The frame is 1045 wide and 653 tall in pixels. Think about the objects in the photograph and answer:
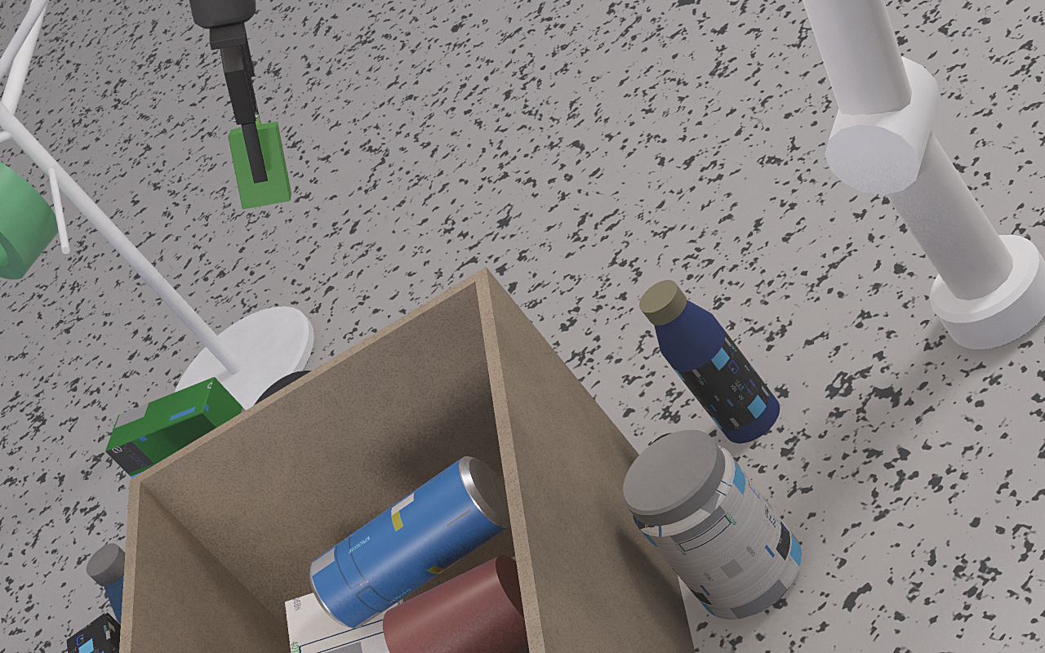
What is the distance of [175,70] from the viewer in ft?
8.913

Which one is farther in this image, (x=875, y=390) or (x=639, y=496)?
(x=875, y=390)

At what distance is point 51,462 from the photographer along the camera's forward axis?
223.7cm

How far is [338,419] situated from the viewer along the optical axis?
164.5cm

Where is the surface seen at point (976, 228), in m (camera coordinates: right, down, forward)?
(0.296, -0.064, 1.556)

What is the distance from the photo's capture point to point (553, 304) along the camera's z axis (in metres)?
1.937

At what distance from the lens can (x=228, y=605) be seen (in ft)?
5.514

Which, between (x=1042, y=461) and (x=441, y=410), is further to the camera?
(x=441, y=410)

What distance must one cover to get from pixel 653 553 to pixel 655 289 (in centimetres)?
18.1

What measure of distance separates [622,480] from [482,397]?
0.114 m

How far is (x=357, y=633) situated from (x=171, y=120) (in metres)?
1.192

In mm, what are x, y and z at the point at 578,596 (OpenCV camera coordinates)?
(33, 158, 1392)

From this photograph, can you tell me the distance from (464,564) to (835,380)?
0.301 metres

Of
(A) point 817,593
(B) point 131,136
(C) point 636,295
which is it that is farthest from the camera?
(B) point 131,136

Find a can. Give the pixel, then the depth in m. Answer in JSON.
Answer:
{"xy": [411, 543], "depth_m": 1.503}

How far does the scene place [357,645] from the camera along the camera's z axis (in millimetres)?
1540

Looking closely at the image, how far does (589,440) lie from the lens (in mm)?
1599

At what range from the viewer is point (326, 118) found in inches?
94.87

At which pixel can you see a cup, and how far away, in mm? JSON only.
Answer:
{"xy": [463, 615], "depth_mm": 1425}
